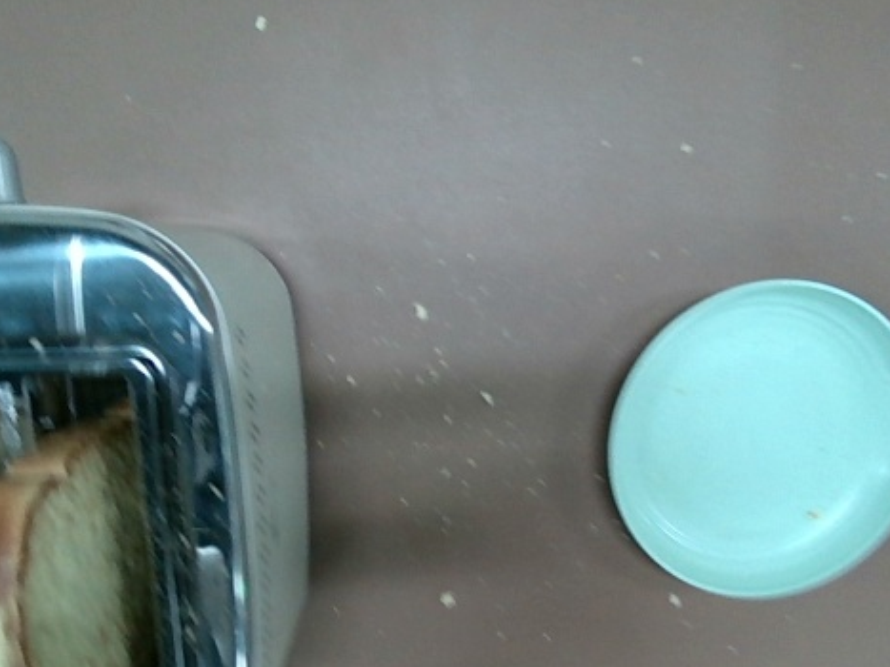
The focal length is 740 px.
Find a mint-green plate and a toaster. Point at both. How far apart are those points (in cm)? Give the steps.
Mint-green plate: at (770, 431), depth: about 46.6 cm
Toaster: at (77, 313), depth: about 25.1 cm
Gap in the image plane: about 33.1 cm
Depth gap = 46.6 - 25.1 = 21.5 cm
Total distance = sqrt(gap in the image plane^2 + depth gap^2) = sqrt(33.1^2 + 21.5^2) = 39.5 cm
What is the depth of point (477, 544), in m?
0.47
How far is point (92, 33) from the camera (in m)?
0.39
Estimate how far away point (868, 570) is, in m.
0.50
